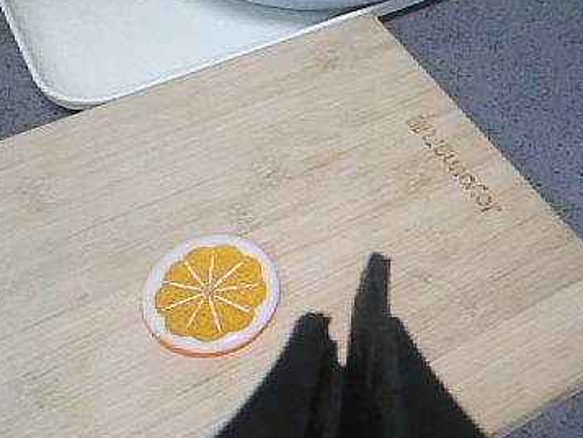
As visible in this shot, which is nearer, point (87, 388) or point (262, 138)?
point (87, 388)

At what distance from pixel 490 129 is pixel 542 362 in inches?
5.52

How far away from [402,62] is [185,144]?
0.126 m

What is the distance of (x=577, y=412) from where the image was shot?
0.315 metres

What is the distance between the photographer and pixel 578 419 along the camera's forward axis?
31.4cm

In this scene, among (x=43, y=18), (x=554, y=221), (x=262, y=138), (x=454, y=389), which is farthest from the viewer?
(x=43, y=18)

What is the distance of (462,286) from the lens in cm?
34.3

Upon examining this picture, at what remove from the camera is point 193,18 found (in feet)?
1.567

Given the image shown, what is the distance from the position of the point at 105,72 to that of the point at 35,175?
8.8 cm

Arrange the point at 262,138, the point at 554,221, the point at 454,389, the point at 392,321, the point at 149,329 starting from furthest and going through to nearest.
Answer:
the point at 262,138 → the point at 554,221 → the point at 149,329 → the point at 454,389 → the point at 392,321

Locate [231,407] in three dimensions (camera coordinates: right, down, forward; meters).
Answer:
(-0.023, 0.073, 0.316)

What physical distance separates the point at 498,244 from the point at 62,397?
192 millimetres

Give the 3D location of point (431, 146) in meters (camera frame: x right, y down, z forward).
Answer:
(0.070, -0.036, 0.391)

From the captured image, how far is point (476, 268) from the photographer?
0.347 metres

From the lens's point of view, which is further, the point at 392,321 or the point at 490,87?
the point at 490,87

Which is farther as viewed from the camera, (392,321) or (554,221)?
(554,221)

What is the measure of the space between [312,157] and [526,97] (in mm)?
128

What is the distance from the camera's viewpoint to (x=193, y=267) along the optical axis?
35.2 centimetres

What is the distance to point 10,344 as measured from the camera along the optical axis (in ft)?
1.104

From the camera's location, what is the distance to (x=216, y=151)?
0.397 metres

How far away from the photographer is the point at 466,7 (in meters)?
0.475

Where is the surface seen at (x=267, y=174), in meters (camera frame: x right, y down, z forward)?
(-0.012, -0.022, 0.387)

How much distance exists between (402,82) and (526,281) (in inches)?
5.26
